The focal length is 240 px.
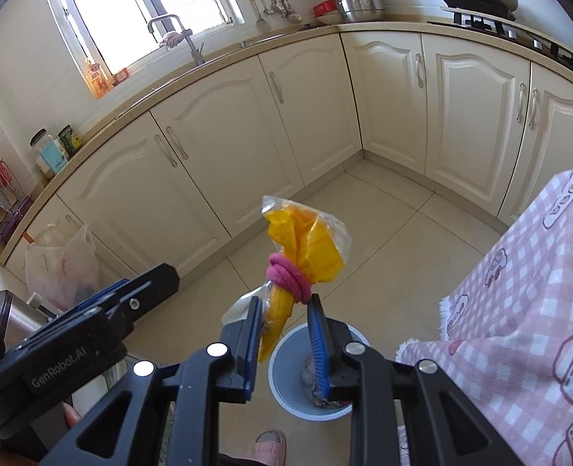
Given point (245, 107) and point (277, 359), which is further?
point (245, 107)

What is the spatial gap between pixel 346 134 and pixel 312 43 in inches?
19.88

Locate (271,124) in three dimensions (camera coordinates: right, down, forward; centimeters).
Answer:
(-5.7, -42.9, 89.0)

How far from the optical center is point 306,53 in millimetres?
780

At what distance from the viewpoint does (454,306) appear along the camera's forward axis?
0.352 meters

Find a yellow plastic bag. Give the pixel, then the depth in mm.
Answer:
(306, 247), 114 mm

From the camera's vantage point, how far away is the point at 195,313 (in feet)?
3.164

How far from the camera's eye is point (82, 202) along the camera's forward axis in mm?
604

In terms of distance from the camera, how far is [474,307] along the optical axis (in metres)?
0.251

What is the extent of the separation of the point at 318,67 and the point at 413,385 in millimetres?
1092

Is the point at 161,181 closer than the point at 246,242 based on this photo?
Yes

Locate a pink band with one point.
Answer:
[288,275]

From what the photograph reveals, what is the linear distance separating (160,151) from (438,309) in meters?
1.082

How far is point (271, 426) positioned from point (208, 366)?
794 millimetres

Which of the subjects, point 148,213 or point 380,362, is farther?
point 148,213

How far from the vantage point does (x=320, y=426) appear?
0.566 metres

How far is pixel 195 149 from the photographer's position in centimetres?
77.5

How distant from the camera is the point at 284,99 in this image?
2.817ft

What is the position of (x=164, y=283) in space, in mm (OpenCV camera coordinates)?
(-66, 27, 117)
